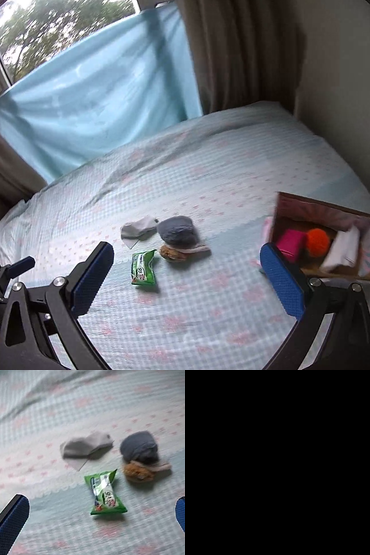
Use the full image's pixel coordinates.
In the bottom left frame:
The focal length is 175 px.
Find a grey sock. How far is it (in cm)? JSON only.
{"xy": [86, 447], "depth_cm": 41.6}
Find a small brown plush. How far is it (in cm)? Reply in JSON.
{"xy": [137, 471], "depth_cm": 37.2}
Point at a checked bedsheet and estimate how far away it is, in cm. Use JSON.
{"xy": [47, 402], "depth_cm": 51.9}
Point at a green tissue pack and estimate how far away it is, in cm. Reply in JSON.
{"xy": [105, 494], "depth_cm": 34.5}
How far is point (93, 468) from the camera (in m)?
0.422
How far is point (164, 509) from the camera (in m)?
0.377
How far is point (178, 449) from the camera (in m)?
0.451
